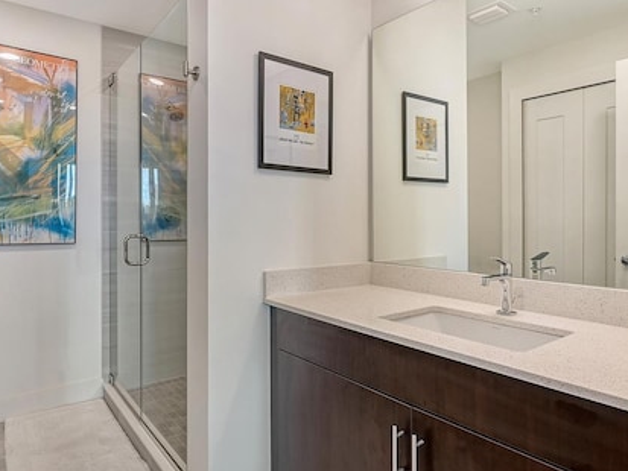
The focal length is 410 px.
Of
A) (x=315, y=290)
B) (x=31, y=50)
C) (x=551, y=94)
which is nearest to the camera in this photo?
(x=551, y=94)

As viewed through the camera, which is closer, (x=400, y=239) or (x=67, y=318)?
(x=400, y=239)

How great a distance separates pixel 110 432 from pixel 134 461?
1.23 feet

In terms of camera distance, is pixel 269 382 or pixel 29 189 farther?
pixel 29 189

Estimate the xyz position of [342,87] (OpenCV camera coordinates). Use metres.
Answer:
(0.13, -0.69, 1.92)

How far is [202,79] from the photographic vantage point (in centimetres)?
153

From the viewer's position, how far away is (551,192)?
4.88 feet

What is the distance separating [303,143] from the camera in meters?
1.75

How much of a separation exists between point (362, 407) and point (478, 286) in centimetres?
69

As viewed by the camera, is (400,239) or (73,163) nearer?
(400,239)

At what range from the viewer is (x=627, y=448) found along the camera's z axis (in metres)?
0.78

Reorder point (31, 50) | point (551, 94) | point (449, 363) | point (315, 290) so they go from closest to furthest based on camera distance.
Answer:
point (449, 363)
point (551, 94)
point (315, 290)
point (31, 50)

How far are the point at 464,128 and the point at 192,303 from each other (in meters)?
1.32

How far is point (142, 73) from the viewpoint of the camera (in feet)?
7.89

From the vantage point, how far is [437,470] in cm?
109

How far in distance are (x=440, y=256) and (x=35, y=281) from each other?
2.37m

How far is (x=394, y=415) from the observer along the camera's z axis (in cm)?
121

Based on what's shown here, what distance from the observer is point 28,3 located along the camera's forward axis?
7.77ft

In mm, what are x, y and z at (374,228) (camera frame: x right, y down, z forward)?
(295, -35, 2036)

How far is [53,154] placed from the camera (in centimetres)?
253

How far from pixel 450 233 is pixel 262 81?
3.30 ft

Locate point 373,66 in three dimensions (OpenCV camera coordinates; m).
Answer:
(0.29, -0.83, 2.01)

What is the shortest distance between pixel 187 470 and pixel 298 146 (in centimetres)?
141
